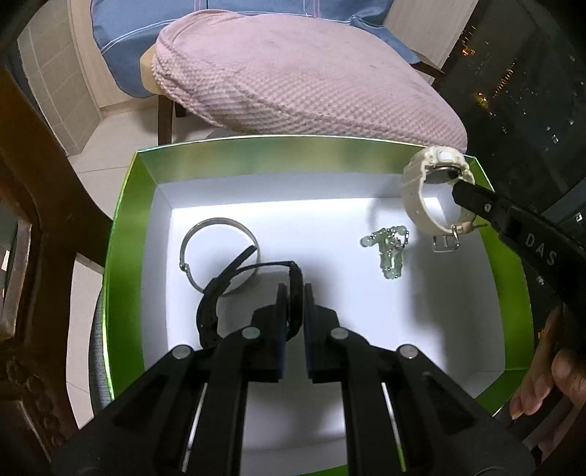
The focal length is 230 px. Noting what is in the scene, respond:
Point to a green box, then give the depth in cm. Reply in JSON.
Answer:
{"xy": [126, 234], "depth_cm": 10.2}

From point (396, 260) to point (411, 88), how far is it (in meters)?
0.184

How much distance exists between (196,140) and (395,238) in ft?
0.514

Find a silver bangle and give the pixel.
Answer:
[220,253]

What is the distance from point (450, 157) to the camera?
4.32 inches

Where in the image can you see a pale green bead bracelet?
(390, 249)

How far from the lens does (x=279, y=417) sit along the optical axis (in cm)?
11.4

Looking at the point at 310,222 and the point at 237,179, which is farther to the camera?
the point at 310,222

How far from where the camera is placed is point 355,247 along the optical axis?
0.172 meters

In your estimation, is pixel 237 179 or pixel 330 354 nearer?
pixel 330 354

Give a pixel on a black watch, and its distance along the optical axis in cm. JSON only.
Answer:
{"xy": [209, 315], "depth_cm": 12.7}

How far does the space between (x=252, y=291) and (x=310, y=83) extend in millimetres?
162

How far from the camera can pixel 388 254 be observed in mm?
171

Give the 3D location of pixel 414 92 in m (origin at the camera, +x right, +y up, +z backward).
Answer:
(0.128, 0.148, -0.178)

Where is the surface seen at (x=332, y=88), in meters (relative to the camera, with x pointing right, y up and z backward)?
(0.031, 0.113, -0.149)

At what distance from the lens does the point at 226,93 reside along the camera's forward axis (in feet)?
0.470

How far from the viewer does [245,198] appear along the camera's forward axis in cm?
16.7

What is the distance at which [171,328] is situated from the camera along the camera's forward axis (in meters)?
0.130

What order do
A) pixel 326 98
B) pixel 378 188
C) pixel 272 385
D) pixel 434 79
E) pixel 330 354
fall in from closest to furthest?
pixel 330 354 < pixel 272 385 < pixel 326 98 < pixel 378 188 < pixel 434 79

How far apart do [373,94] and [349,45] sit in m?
0.135

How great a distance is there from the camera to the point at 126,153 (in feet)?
2.208
